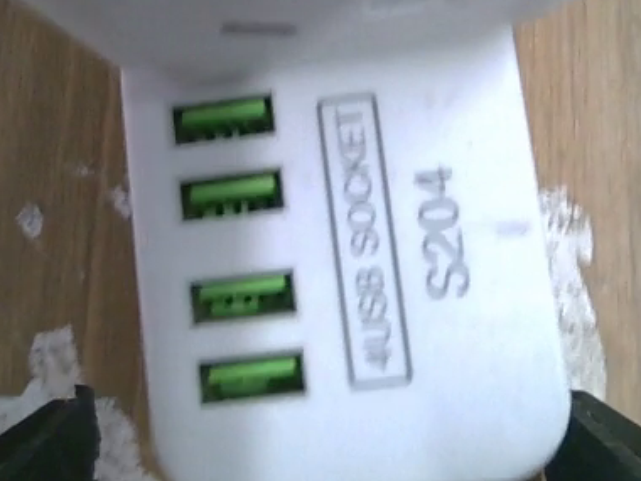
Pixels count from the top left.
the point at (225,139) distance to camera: 8.0 centimetres.
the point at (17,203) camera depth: 11.2 centimetres.
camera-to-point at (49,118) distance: 11.2 centimetres.
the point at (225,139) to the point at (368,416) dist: 3.7 centimetres.
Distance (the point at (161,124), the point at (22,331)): 5.2 centimetres.
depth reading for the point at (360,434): 7.7 centimetres.
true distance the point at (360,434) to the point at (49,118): 7.6 centimetres.
